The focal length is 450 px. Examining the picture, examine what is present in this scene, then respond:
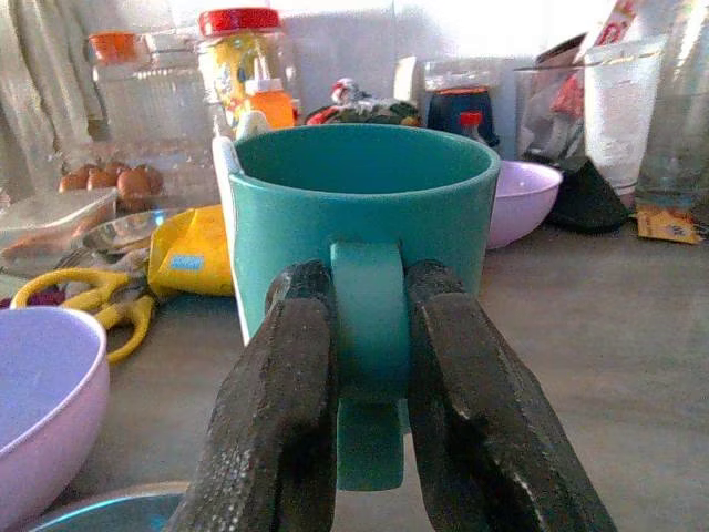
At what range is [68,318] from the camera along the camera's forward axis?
23.1cm

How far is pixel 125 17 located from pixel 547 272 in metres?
0.72

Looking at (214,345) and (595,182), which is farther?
(595,182)

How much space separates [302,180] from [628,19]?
1.419 feet

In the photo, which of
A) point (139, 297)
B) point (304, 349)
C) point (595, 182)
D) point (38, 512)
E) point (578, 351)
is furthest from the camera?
point (595, 182)

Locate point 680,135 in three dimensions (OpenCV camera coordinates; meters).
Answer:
(0.313, -0.119, 0.433)

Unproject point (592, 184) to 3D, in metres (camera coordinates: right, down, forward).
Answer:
(0.225, -0.072, 0.427)

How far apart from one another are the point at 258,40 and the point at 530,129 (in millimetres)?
351

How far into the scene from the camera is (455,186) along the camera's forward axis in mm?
100

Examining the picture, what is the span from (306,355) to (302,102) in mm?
624

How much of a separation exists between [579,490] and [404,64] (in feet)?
1.84

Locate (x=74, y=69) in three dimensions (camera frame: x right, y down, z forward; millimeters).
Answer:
(-476, -324, 764)

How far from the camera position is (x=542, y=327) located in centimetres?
29.6

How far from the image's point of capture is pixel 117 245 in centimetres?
47.5

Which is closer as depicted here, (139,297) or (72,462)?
(72,462)

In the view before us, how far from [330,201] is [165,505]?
13.6 cm

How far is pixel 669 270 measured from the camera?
0.35 meters

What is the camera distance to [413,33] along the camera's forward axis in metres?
0.57

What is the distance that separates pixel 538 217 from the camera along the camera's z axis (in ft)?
1.31

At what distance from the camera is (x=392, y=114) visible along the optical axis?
0.48 meters

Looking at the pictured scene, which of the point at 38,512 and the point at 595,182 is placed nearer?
the point at 38,512

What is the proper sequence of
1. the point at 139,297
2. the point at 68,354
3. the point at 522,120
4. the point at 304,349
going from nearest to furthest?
the point at 304,349
the point at 68,354
the point at 139,297
the point at 522,120

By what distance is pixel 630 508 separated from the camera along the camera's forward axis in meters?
0.18
